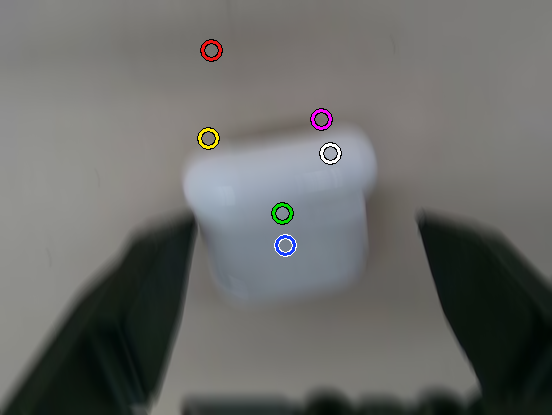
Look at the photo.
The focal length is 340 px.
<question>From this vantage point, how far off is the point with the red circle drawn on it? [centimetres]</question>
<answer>9.7 centimetres</answer>
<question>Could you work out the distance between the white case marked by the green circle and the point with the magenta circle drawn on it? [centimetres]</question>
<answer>3.8 centimetres</answer>
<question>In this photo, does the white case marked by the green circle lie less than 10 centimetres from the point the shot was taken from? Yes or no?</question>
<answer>yes</answer>
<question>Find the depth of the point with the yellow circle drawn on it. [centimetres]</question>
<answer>10.3 centimetres</answer>
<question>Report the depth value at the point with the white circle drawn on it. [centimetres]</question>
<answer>8.2 centimetres</answer>
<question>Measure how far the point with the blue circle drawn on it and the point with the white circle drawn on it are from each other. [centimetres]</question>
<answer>2.7 centimetres</answer>
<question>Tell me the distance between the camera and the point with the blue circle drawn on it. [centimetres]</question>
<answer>9.2 centimetres</answer>
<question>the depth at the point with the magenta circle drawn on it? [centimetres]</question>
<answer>10.5 centimetres</answer>
